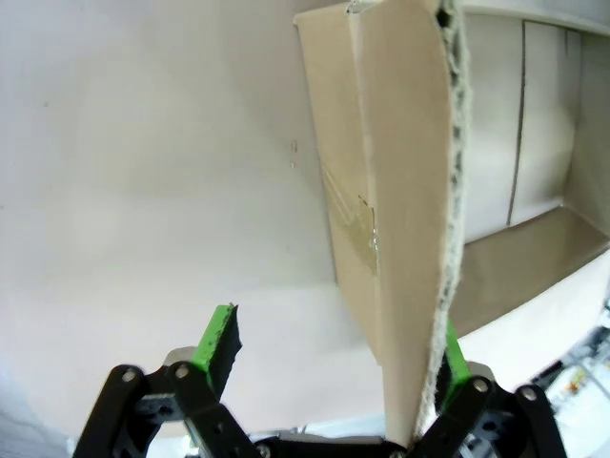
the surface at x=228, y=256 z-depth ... 29.1 cm
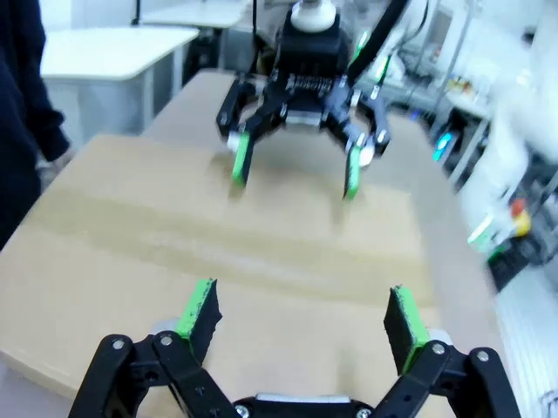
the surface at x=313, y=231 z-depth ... 25.3 cm
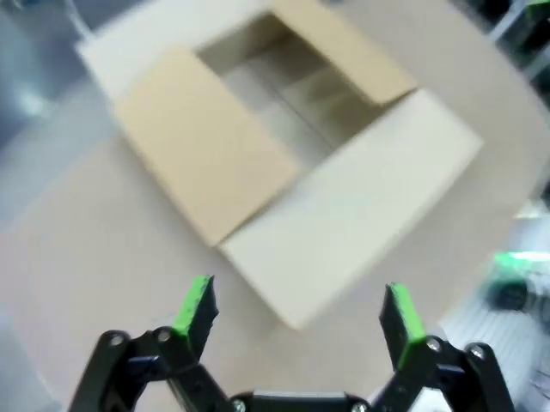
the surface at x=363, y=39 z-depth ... 43.0 cm
